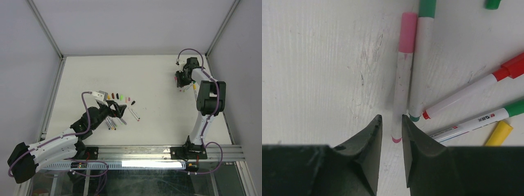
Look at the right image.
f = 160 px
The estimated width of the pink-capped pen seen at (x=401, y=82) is 12 millimetres.
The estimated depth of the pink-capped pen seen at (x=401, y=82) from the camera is 140 millimetres.
